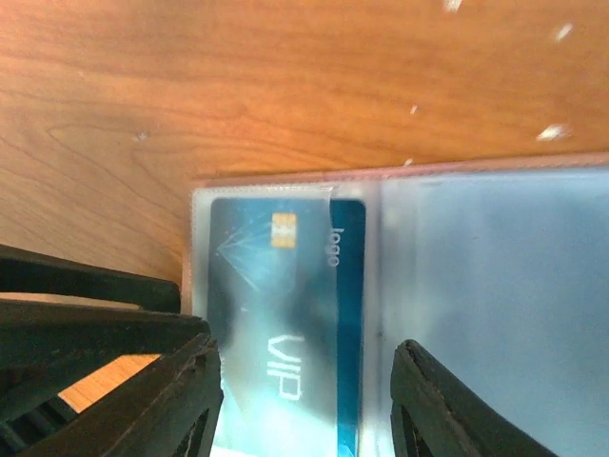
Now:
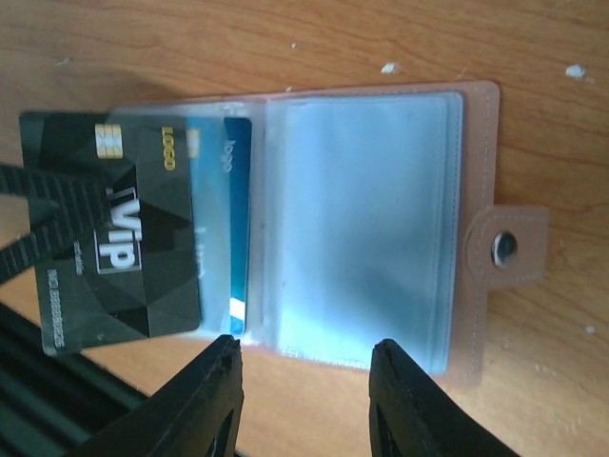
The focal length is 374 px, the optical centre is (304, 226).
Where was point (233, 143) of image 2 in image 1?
[341, 231]
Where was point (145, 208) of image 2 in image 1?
moved
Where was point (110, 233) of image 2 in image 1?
moved
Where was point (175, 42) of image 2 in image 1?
[264, 111]
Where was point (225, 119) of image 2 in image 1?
[332, 202]
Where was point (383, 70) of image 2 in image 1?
[543, 136]
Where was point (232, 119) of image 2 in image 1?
[341, 202]
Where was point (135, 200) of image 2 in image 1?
moved
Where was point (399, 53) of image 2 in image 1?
[565, 114]
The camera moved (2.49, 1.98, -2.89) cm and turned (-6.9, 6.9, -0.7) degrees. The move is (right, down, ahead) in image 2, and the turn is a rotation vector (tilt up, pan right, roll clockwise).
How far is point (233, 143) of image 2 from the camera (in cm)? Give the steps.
Same point in image 1: (341, 231)
Lens distortion: small
With the camera's turn undone = (341, 231) rotated by (6.9, -6.9, 0.7) degrees = (296, 186)
Parallax in x = 296 - 233 = 63 px
Pixels from centre = 296 - 304 = -8 px
Depth = (focal length * move right - pixels from centre * move ahead) / parallax = (374 * 2.49 - (-8) * (-2.89)) / 63 = (931.26 - 23.12) / 63 = 908.14 / 63 = 14.4 cm
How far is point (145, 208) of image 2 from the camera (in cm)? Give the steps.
Same point in image 1: it moved, so can't triangulate
Depth by eye ~ 13.8 cm
